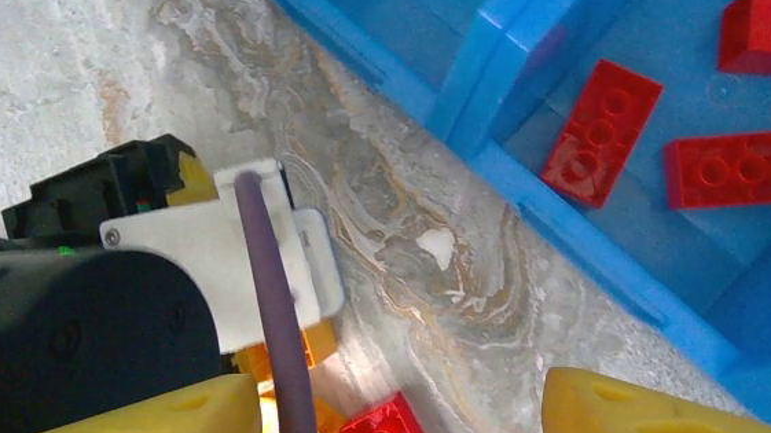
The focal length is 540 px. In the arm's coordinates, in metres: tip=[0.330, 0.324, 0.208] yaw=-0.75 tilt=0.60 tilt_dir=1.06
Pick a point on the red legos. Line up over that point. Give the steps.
Red legos: pixel (601, 131)
Going straight down, the gripper lands at: (459, 310)
Offset right in the image ≈ 0.071 m
Offset up in the image ≈ 0.084 m
Image right, in the arm's axes = (cos(yaw), sin(yaw)) = (cos(-0.75), sin(-0.75)) = (0.732, -0.682)
Image up, in the arm's axes = (-sin(yaw), cos(yaw)) = (0.682, 0.732)
Move = offset right * image right + offset up * image up = 0.071 * (0.732, -0.682) + 0.084 * (0.682, 0.732) = (0.109, 0.013) m
Target = tip + move = (0.330, 0.324) + (0.109, 0.013) = (0.439, 0.337) m
Distance to move = sqrt(0.109^2 + 0.013^2) = 0.110 m
Lined up to begin with (within 0.02 m)? 0.110 >= 0.02, so no
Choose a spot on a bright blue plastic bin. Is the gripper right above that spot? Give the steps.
Bright blue plastic bin: pixel (506, 43)
Going straight down, the gripper lands at: (459, 310)
Offset right in the image ≈ 0.025 m
Offset up in the image ≈ 0.094 m
Image right, in the arm's axes = (cos(yaw), sin(yaw)) = (cos(-0.75), sin(-0.75)) = (0.732, -0.682)
Image up, in the arm's axes = (-sin(yaw), cos(yaw)) = (0.682, 0.732)
Move = offset right * image right + offset up * image up = 0.025 * (0.732, -0.682) + 0.094 * (0.682, 0.732) = (0.082, 0.052) m
Target = tip + move = (0.330, 0.324) + (0.082, 0.052) = (0.412, 0.376) m
Distance to move = sqrt(0.082^2 + 0.052^2) = 0.097 m
Lined up (within 0.02 m)? 0.097 >= 0.02, so no
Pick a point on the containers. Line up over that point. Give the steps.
Containers: pixel (532, 15)
Going straight down, the gripper lands at: (459, 310)
Offset right in the image ≈ 0.033 m
Offset up in the image ≈ 0.101 m
Image right, in the arm's axes = (cos(yaw), sin(yaw)) = (cos(-0.75), sin(-0.75)) = (0.732, -0.682)
Image up, in the arm's axes = (-sin(yaw), cos(yaw)) = (0.682, 0.732)
Move = offset right * image right + offset up * image up = 0.033 * (0.732, -0.682) + 0.101 * (0.682, 0.732) = (0.093, 0.051) m
Target = tip + move = (0.330, 0.324) + (0.093, 0.051) = (0.423, 0.375) m
Distance to move = sqrt(0.093^2 + 0.051^2) = 0.106 m
Lined up to begin with (within 0.02 m)? 0.106 >= 0.02, so no
